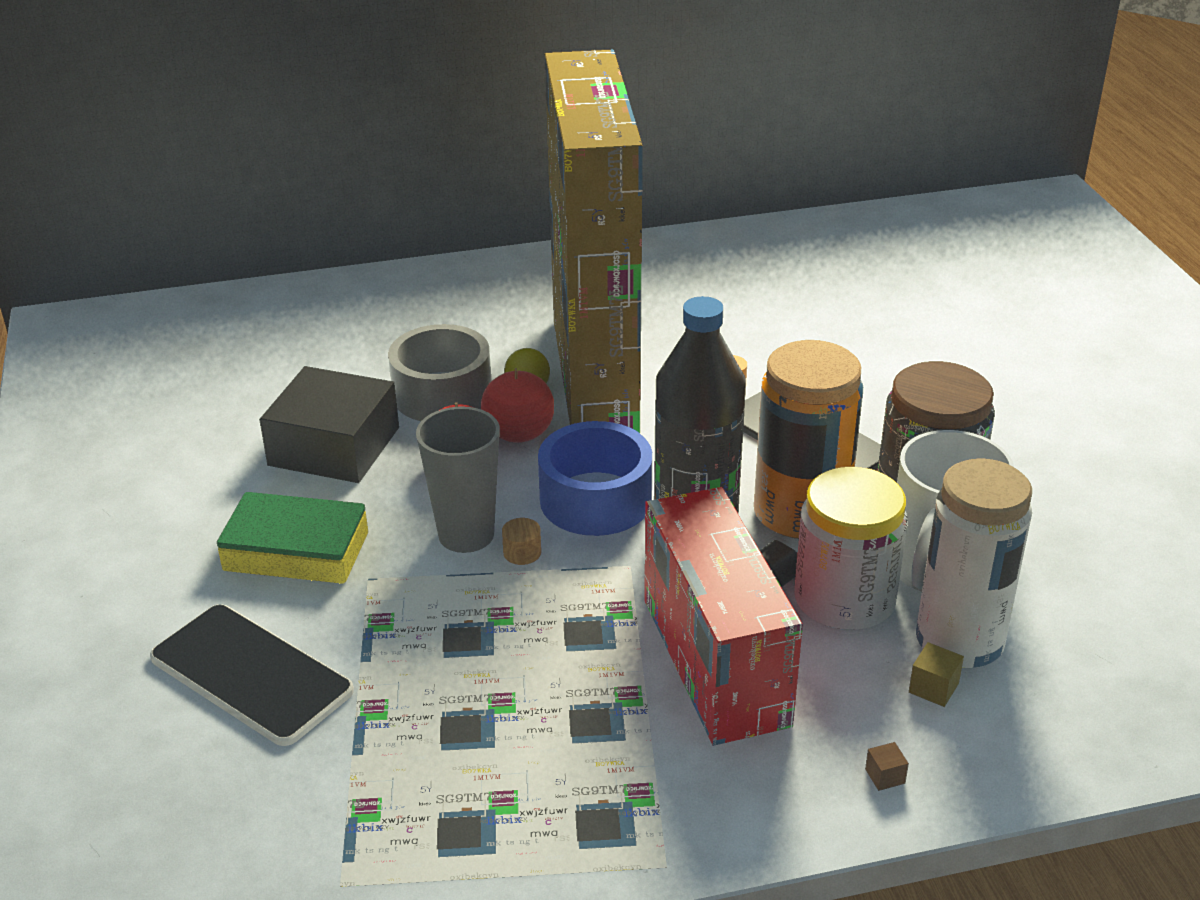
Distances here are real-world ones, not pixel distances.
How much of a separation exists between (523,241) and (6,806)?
2.754 ft

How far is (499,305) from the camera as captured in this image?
60.60 inches

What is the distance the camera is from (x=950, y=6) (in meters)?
1.599

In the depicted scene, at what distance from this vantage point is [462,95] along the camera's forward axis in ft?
5.011

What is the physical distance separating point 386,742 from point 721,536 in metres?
0.279

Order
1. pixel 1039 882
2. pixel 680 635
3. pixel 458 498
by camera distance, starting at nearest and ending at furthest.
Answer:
pixel 680 635 → pixel 458 498 → pixel 1039 882

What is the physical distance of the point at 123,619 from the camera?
3.835 ft

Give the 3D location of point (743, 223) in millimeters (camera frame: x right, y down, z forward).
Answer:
(159, -251, 1675)

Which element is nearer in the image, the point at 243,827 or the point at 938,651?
the point at 243,827

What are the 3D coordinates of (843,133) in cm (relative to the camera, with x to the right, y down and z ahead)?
(26.7, -34.7, 165.8)

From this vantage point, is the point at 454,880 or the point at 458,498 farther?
the point at 458,498

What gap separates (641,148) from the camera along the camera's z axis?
3.909ft

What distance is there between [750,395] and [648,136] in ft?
1.168

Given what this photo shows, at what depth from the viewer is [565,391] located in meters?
1.398

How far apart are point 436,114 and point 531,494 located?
46.3 centimetres

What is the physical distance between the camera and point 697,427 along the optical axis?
114.0 cm

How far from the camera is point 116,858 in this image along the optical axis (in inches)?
38.80
